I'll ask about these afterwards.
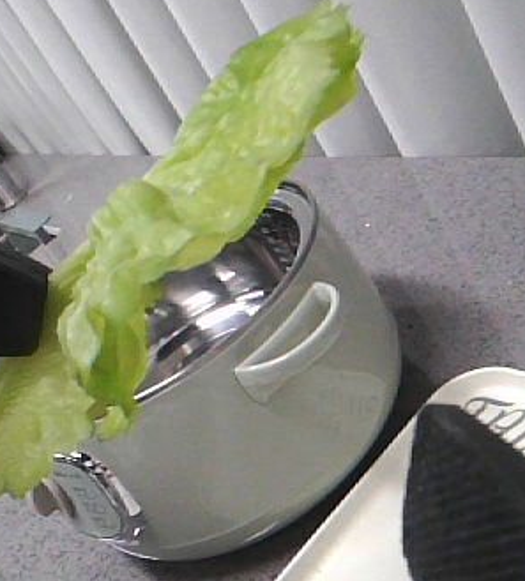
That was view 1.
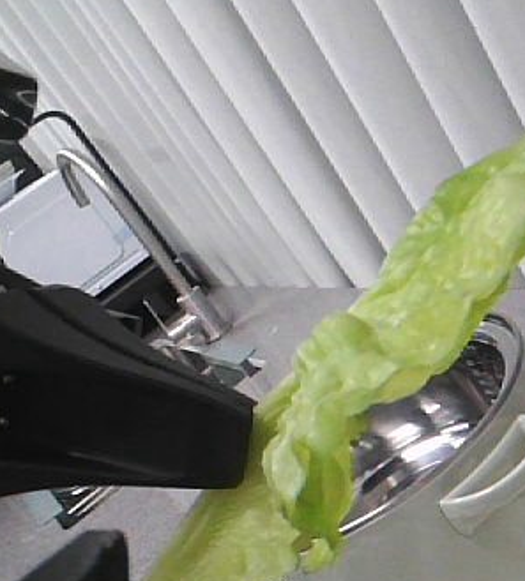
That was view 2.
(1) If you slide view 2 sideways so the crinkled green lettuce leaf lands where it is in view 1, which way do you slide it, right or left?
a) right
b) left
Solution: b
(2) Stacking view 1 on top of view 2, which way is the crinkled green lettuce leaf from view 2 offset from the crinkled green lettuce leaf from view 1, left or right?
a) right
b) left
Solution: a
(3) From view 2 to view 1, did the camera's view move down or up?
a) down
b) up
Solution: a
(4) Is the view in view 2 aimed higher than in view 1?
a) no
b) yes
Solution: b
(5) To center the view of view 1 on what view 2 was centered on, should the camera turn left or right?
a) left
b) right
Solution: a
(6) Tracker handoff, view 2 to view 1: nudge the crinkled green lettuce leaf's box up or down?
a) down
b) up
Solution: b
